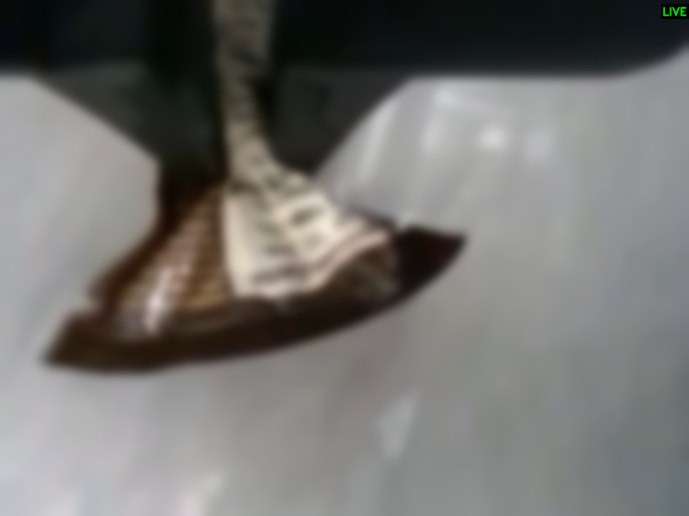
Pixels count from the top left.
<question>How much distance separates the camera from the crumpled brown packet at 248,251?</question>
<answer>approximately 9.2 cm</answer>
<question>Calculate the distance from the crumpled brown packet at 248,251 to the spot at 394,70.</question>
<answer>approximately 6.2 cm</answer>
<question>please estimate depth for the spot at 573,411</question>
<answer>approximately 10.9 cm</answer>
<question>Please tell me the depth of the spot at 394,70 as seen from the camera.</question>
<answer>approximately 3.5 cm</answer>
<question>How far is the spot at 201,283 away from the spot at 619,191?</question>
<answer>approximately 10.3 cm</answer>
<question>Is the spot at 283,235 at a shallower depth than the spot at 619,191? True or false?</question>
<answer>true</answer>
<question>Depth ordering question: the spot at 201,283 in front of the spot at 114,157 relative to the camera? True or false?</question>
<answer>true</answer>
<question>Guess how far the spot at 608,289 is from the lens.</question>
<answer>approximately 12.0 cm</answer>
